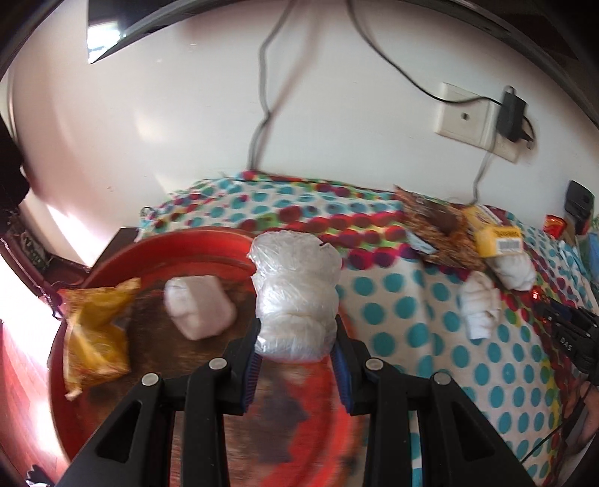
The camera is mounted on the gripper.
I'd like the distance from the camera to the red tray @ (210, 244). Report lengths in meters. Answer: Roughly 0.252 meters
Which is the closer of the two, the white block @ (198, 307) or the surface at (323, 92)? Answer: The white block @ (198, 307)
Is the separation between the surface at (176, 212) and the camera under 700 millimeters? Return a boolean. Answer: True
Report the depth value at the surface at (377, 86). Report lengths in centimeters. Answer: Roughly 23.6 centimeters
